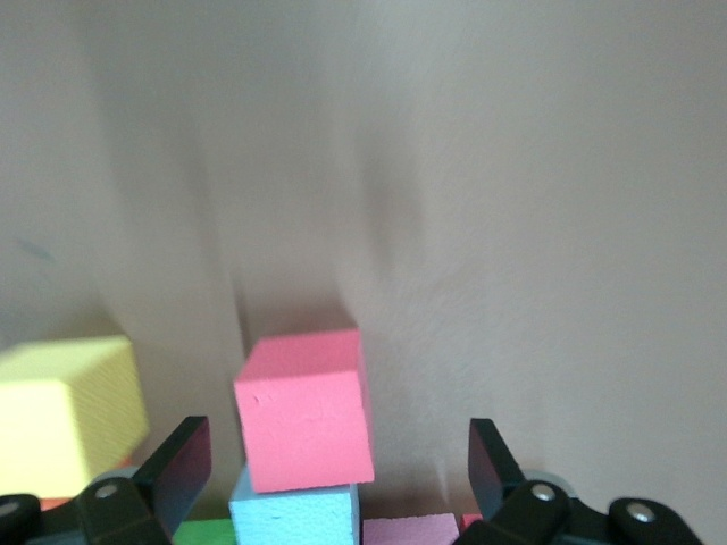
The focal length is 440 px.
If the gripper were directly over the light blue block seen at (316, 516) but should be over the pale pink block seen at (435, 528), which way should it shift to correct the error, left or right?
Right

In a copy of this image mirrored top-to-bottom, is the light blue block seen at (316, 516) to the right or left of the pale pink block seen at (435, 528)?
Left

